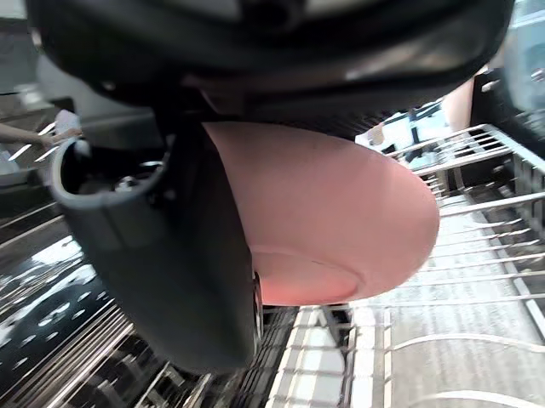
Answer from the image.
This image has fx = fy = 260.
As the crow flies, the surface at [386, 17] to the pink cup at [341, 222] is 62 mm.
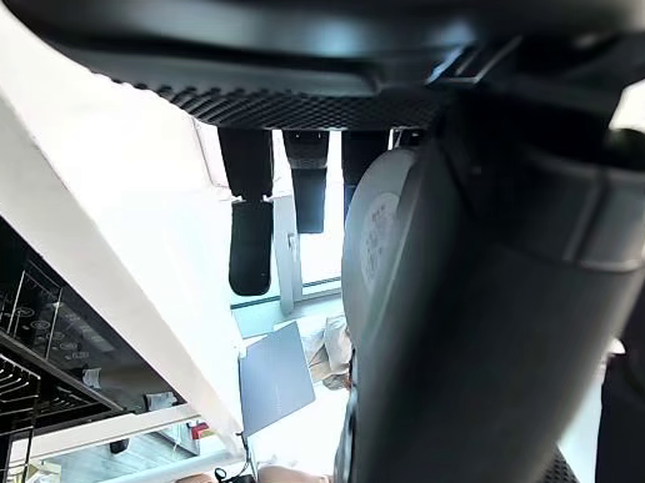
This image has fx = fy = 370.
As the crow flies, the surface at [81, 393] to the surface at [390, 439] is 617 mm.
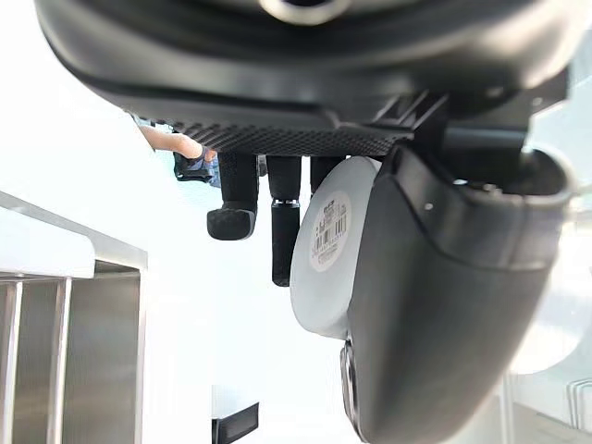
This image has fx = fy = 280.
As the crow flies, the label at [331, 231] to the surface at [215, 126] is 48 mm.
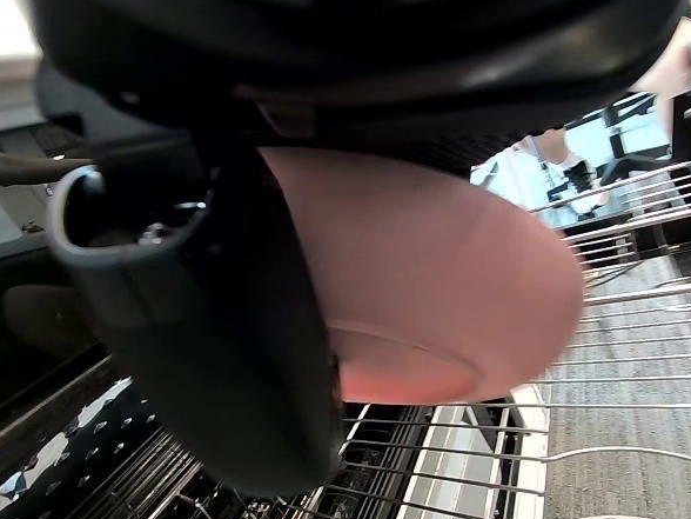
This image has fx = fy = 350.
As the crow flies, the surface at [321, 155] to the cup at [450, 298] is 43 mm.
